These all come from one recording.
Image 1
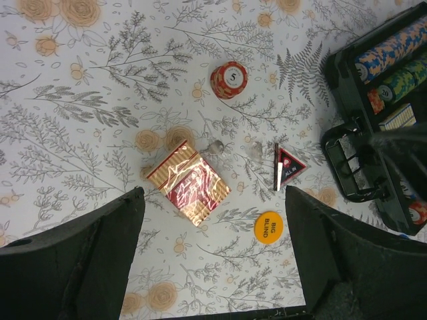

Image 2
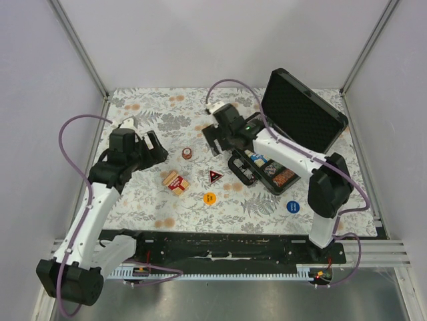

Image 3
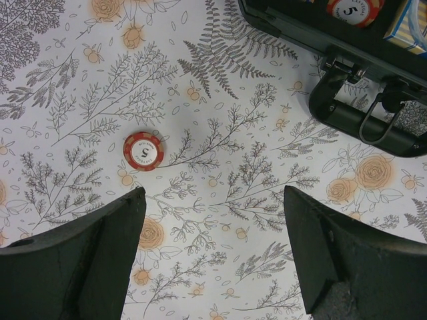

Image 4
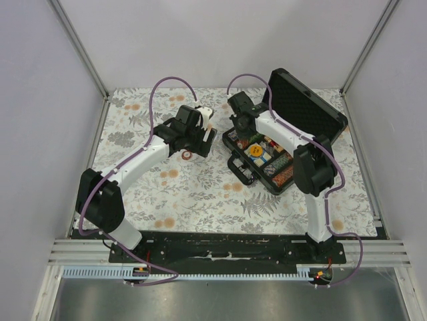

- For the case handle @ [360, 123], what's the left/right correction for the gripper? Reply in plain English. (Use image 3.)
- The TCP must translate sideways to align with the case handle @ [360, 123], by 14cm right.
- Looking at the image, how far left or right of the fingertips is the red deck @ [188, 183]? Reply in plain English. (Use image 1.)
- Measured left/right from the fingertips, the red deck @ [188, 183] sits 3cm left.
